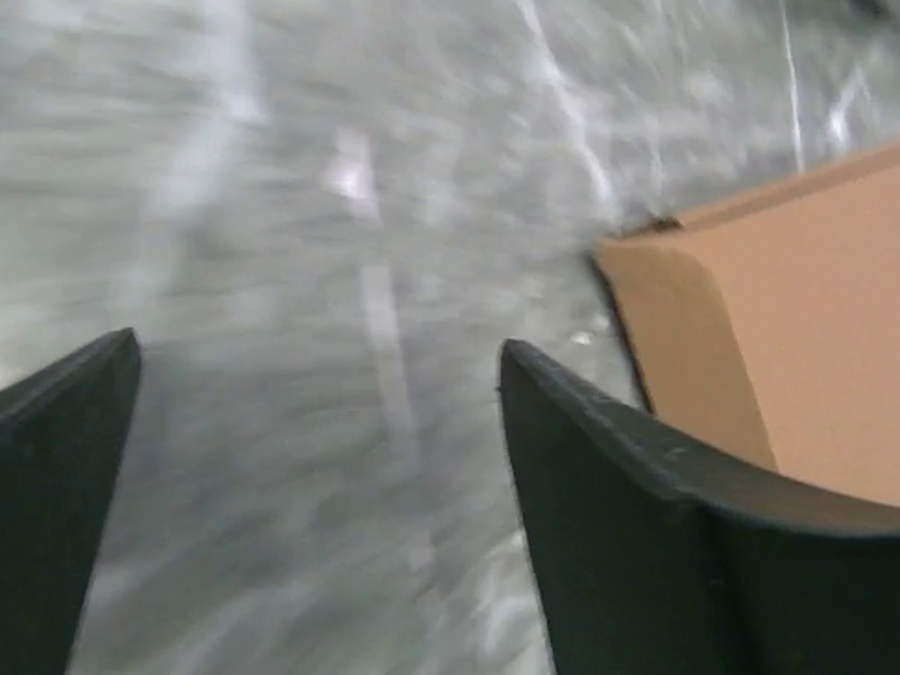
Distance the end effector must still advance to draw even with the box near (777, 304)?
0.051 m.
Sideways adjustment for the box?
0.137 m to the right.
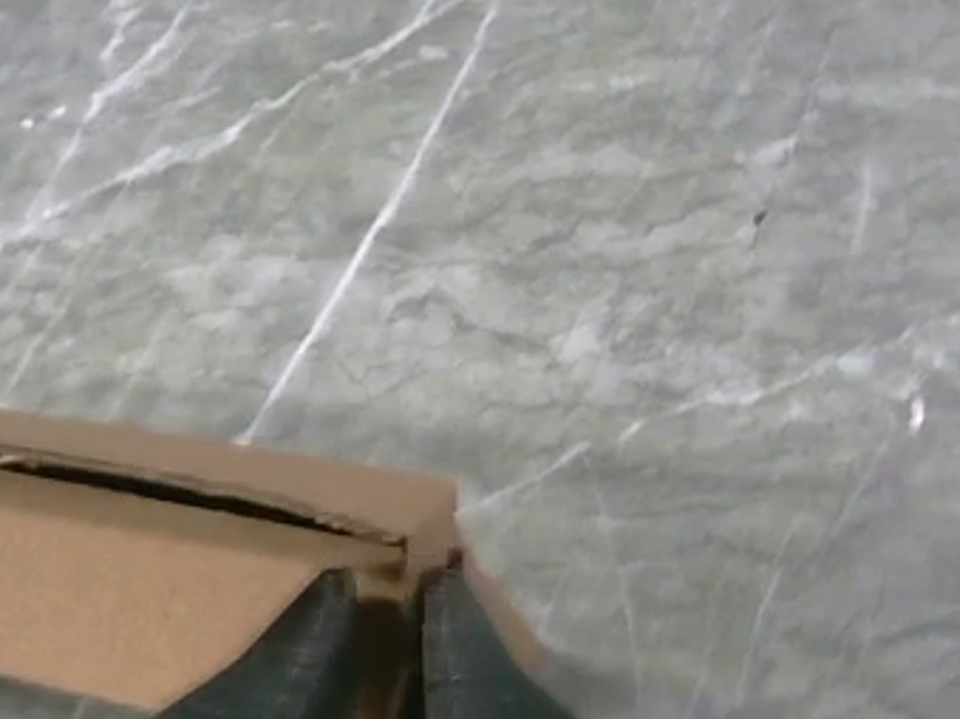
Distance the end effector must still advance to draw even with the box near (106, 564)?
0.009 m.
Sideways adjustment for the box?
0.040 m to the left.
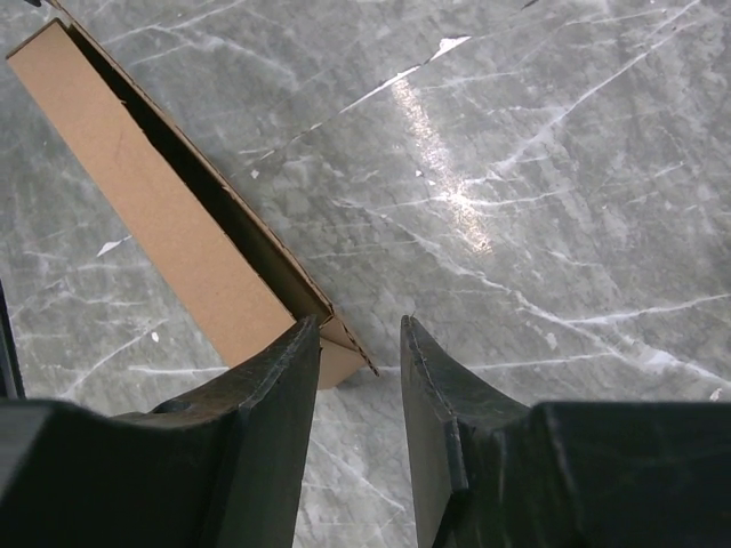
Distance the end effector must still advance to draw even with the box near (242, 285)?
0.024 m.
Sideways adjustment for the box?
0.045 m to the left.
